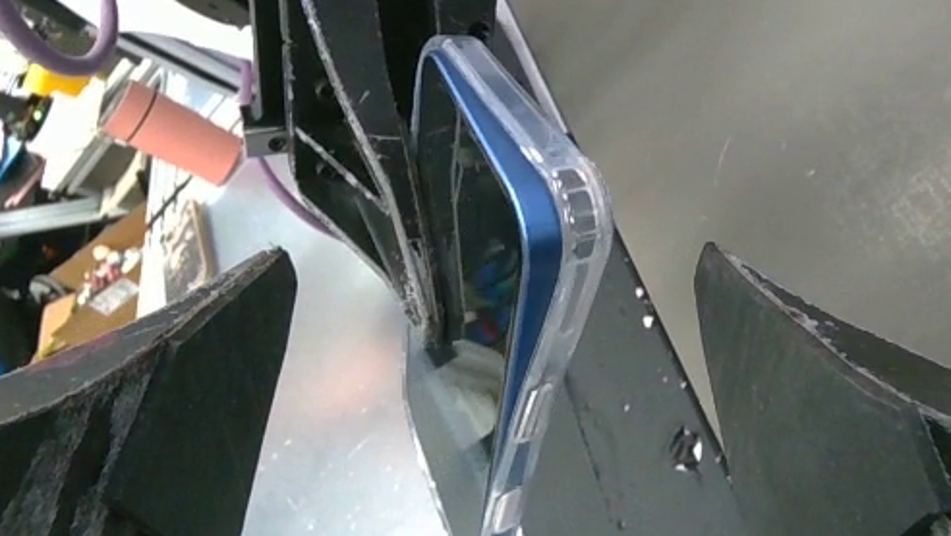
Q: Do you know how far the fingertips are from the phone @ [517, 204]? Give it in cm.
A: 1.8 centimetres
